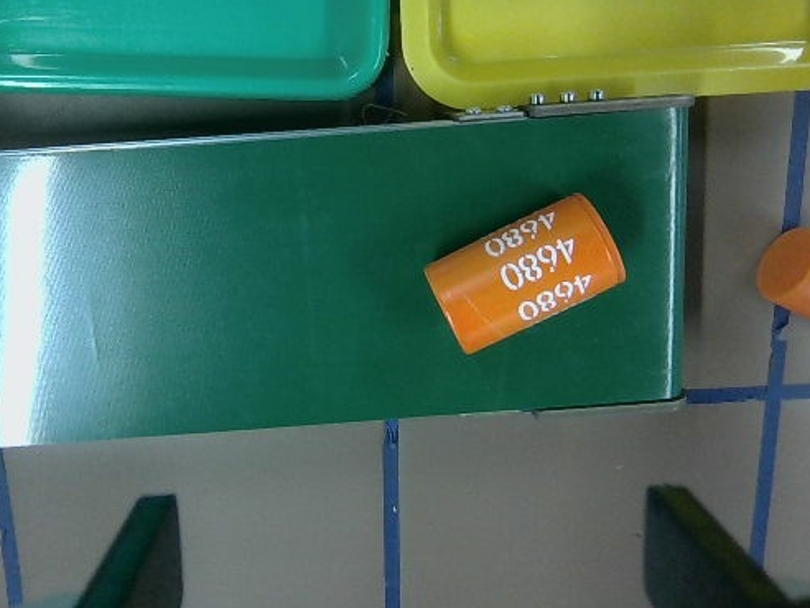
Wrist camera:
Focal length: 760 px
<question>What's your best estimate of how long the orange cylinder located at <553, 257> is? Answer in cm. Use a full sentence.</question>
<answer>The length of the orange cylinder located at <553, 257> is about 8.3 centimetres.</answer>
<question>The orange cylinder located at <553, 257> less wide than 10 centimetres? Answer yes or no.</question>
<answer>Yes</answer>
